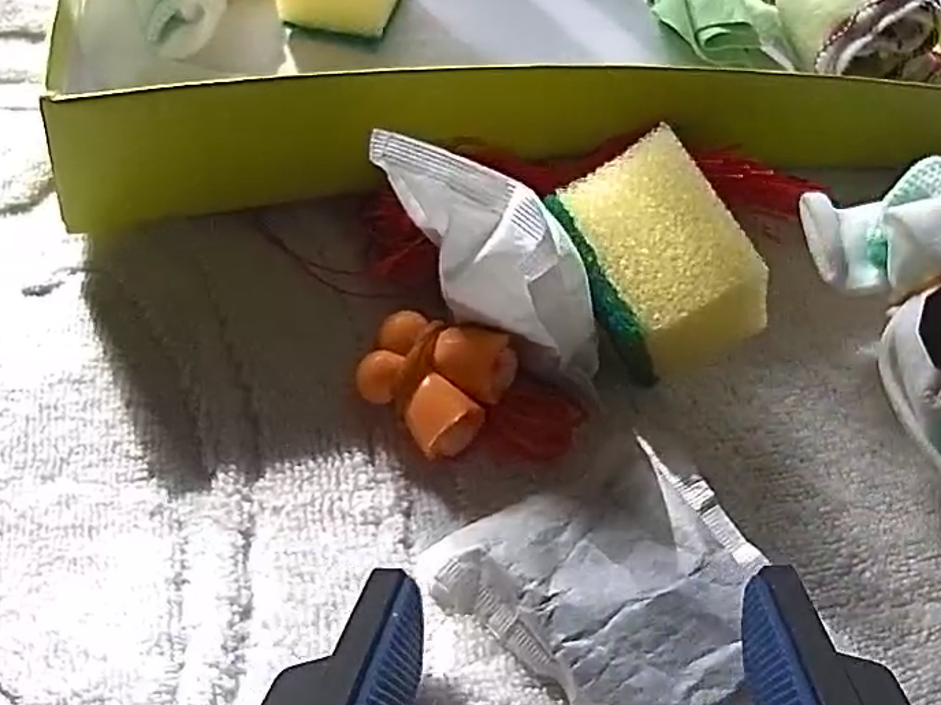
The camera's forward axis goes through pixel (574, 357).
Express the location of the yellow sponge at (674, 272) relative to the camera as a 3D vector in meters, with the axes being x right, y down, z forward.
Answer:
[0.017, -0.017, 0.144]
